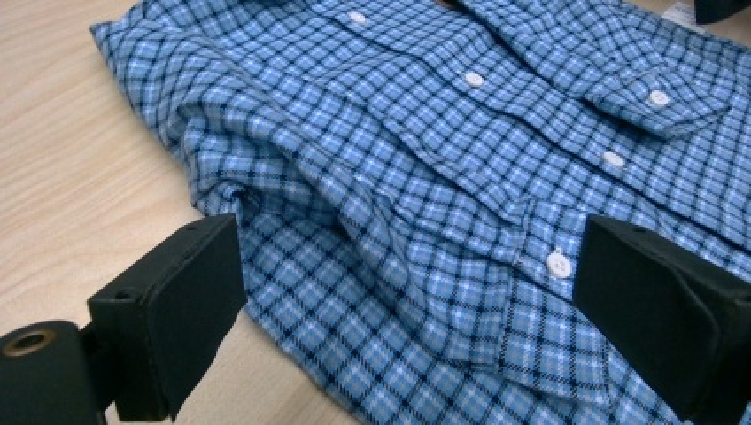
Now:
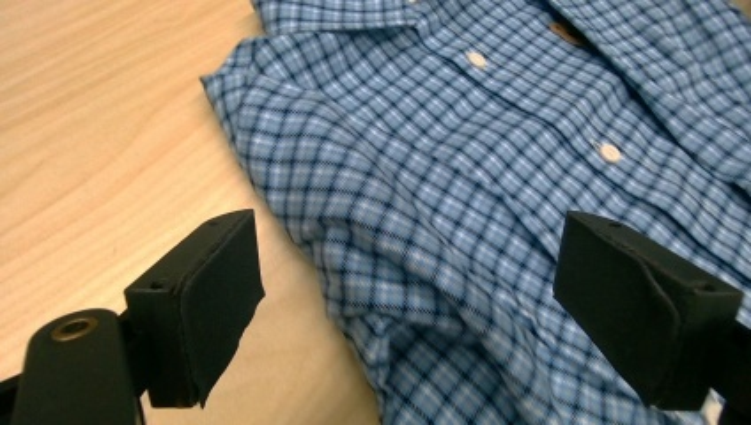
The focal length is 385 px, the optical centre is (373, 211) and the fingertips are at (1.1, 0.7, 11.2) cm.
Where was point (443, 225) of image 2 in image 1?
[311, 131]
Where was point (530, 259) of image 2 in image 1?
[395, 158]
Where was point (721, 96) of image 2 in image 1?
[572, 37]
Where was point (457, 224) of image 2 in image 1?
[325, 130]
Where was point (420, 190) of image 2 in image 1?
[291, 105]
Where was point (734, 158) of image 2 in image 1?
[582, 80]
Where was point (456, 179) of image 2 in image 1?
[325, 97]
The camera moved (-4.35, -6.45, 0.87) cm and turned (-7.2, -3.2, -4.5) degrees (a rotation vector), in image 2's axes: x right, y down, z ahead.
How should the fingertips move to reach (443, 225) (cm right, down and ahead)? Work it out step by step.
Same point in image 1: (311, 131)
Lens distortion: small
With the camera's turn undone = (311, 131) rotated by (7.2, 3.2, 4.5) degrees = (340, 76)
Shift in y = 76 - 225 = -149 px
Pixels from centre = 76 - 211 = -135 px
Depth = (focal length × move down - pixels from centre × move ahead) / shift = (385 × (-6.45) - (-135) × 0.87) / (-149) = (-2483.25 - (-117.45)) / (-149) = -2365.8 / (-149) = 15.9 cm
Right of the camera = (x - centre x) × depth / focal length = (443 - 373) × 15.9 / 385 = 2.9 cm
Down from the camera = (y - centre y) × depth / focal length = (225 - 211) × 15.9 / 385 = 0.6 cm
Offset = (right, down, depth) - fingertips = (2.9, 0.6, 15.9) - (1.1, 0.7, 11.2) = (1.8, -0.1, 4.7) cm
Would the fingertips close on that exact spot? no
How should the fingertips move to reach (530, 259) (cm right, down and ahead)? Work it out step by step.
Same point in image 1: (395, 158)
Lens distortion: small
With the camera's turn undone = (395, 158) rotated by (7.2, 3.2, 4.5) degrees = (424, 110)
Shift in y = 110 - 259 = -149 px
Pixels from centre = 110 - 211 = -101 px
Depth = (focal length × move down - pixels from centre × move ahead) / shift = (385 × (-6.45) - (-101) × 0.87) / (-149) = (-2483.25 - (-87.87)) / (-149) = -2395.38 / (-149) = 16.1 cm
Right of the camera = (x - centre x) × depth / focal length = (530 - 373) × 16.1 / 385 = 6.6 cm
Down from the camera = (y - centre y) × depth / focal length = (259 - 211) × 16.1 / 385 = 2.0 cm
Offset = (right, down, depth) - fingertips = (6.6, 2.0, 16.1) - (1.1, 0.7, 11.2) = (5.5, 1.3, 4.9) cm
Would the fingertips close on that exact spot? no
